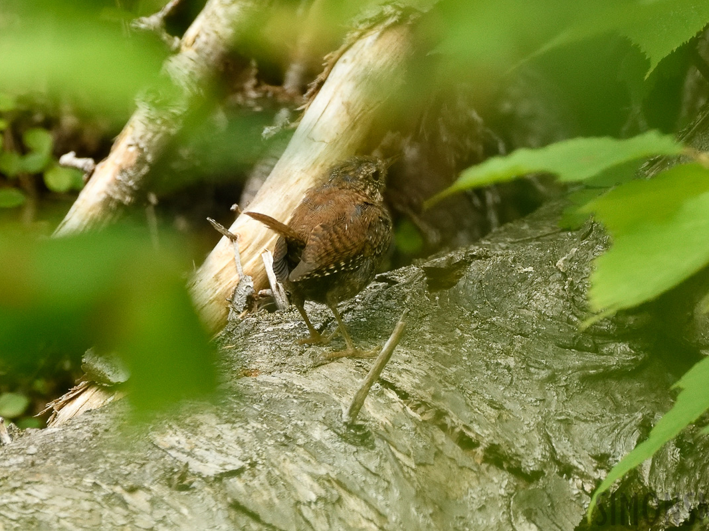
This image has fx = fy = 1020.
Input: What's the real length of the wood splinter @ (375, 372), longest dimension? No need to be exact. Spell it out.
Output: Sixty-three millimetres.
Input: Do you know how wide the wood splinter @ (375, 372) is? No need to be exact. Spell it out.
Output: Six millimetres.
